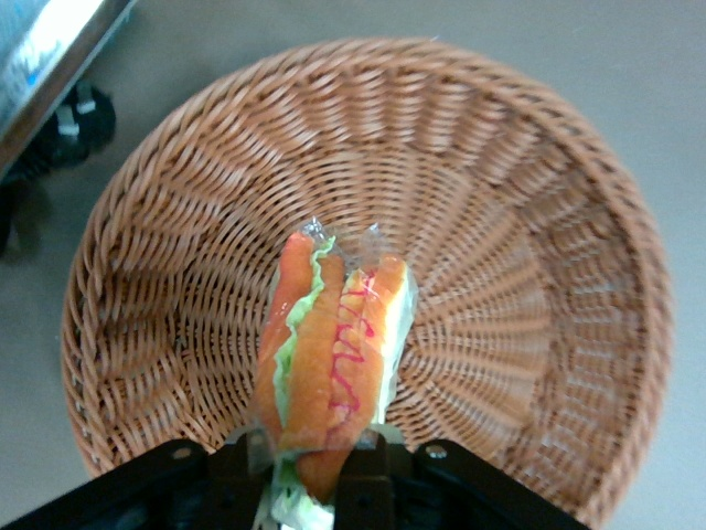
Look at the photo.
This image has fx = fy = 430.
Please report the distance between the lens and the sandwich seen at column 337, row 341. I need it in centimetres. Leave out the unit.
12.8
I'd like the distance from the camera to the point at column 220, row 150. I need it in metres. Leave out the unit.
0.203
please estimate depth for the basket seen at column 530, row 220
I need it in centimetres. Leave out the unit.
24.2
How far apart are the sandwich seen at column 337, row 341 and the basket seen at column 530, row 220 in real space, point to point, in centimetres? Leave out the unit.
16.3
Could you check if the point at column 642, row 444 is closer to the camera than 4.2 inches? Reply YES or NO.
NO.
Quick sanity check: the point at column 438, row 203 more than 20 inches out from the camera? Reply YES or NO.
NO.
